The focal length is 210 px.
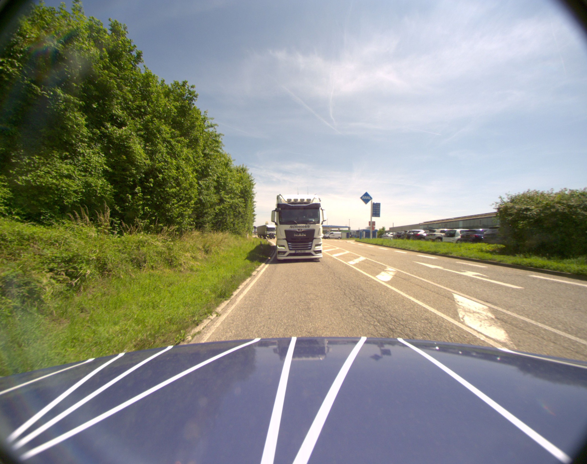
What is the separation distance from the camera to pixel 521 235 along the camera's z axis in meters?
9.94

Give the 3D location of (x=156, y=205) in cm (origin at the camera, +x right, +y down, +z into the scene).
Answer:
(-515, -108, 767)

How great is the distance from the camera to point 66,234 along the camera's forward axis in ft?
18.3

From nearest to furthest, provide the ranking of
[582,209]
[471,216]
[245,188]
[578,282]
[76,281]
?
[76,281] → [578,282] → [582,209] → [245,188] → [471,216]

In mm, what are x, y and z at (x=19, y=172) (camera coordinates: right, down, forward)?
(-6320, -1409, 4736)

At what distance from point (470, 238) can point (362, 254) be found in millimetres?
8209

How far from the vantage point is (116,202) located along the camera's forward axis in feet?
22.5

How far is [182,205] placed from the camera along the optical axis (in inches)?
353

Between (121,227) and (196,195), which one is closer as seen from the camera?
(121,227)

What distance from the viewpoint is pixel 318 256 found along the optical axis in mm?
14434

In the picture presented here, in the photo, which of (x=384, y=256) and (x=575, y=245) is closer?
(x=575, y=245)

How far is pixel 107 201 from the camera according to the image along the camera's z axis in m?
6.25

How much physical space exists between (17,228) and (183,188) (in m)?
4.76

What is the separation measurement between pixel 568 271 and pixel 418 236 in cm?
1657

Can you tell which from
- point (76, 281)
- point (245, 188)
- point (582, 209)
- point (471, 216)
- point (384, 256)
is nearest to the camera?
point (76, 281)

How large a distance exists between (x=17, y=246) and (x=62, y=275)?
97cm

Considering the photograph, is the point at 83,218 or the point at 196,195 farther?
the point at 196,195

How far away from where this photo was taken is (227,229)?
18901mm

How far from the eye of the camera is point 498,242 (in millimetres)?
11964

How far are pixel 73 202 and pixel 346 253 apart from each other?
1430cm

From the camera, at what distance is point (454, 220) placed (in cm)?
4212

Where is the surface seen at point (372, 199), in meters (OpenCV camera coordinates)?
(12.56, -5.61, 33.29)

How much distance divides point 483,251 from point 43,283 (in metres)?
17.9
